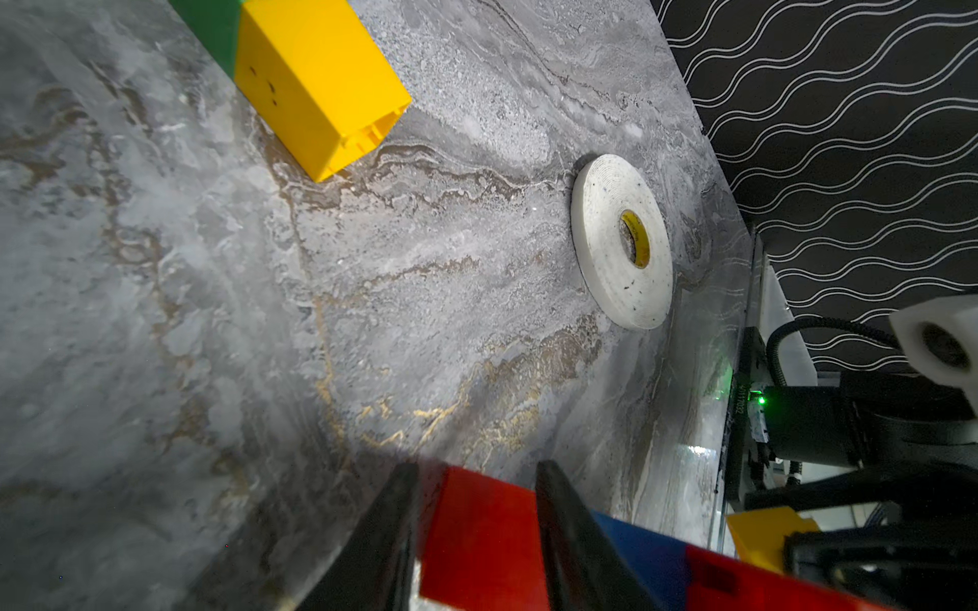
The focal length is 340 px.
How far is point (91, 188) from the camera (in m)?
0.088
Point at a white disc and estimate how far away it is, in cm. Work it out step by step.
Location: (623, 249)
Edges: (600, 156), (643, 328)
Size in the image = √((643 - 600)² + (328 - 156)²) = 177 px
Actual size ≈ 11.5 cm
Distance = focal length · actual size / size in the image = 340 · 11.5 / 177 = 22.1 cm
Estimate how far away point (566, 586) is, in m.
0.074
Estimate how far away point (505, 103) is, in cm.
20.0
